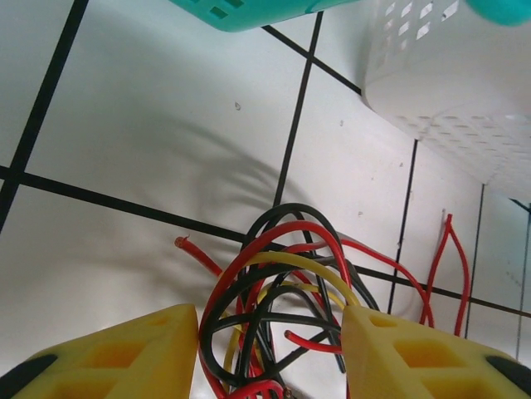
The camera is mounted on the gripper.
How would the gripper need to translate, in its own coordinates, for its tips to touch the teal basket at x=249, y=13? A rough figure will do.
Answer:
1 cm to the left / 8 cm up / 6 cm forward
